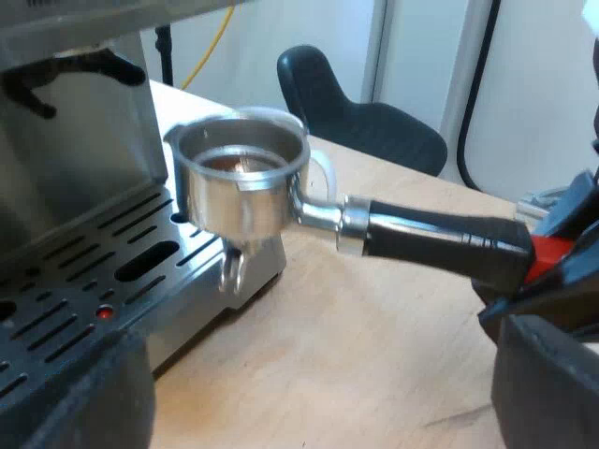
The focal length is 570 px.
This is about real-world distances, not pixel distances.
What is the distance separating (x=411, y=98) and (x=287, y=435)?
115.3 centimetres

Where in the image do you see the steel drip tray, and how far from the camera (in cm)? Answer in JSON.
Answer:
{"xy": [176, 313], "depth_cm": 37.9}

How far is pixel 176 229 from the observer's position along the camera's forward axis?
0.444 meters

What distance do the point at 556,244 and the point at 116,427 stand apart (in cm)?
20.6

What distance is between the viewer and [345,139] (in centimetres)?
113.0

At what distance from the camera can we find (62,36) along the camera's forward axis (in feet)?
0.820

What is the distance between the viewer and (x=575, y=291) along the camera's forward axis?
0.741ft

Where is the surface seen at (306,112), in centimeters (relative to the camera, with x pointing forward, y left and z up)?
(105.4, 0.2, 23.4)

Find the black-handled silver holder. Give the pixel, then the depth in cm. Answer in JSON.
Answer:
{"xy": [245, 200], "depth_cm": 23.6}

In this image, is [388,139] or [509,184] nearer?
[388,139]

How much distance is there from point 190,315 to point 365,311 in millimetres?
151

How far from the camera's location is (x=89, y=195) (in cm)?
44.5

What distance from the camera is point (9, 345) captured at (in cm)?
33.6

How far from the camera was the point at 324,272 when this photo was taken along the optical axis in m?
0.507

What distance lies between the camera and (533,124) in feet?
4.377

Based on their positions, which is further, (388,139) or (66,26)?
(388,139)

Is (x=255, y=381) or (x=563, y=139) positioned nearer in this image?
(x=255, y=381)

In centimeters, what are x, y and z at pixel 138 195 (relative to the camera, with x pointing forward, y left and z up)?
(48.1, 14.2, 3.7)

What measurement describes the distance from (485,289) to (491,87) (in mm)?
1209
